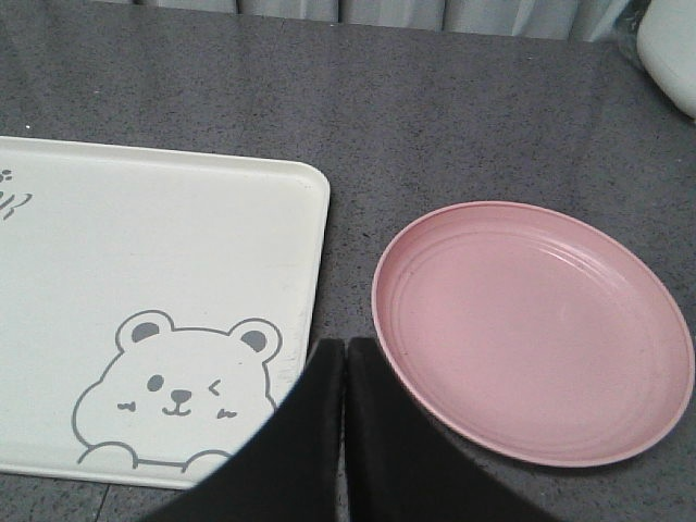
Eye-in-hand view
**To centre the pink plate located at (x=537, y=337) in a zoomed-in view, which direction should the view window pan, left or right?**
Right.

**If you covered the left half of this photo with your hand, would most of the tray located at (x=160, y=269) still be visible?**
No.

